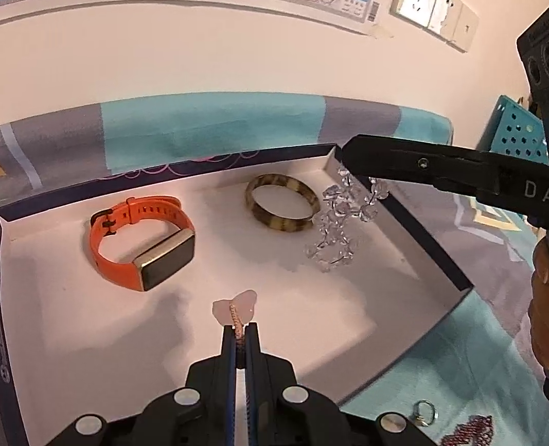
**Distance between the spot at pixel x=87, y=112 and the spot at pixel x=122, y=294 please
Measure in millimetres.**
roughly 169 millimetres

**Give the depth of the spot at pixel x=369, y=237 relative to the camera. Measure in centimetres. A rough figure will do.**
roughly 26 centimetres

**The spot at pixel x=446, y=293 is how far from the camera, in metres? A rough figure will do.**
roughly 0.23 metres

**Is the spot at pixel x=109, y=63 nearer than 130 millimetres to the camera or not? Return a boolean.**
false

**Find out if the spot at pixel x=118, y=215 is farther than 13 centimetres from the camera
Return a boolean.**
true

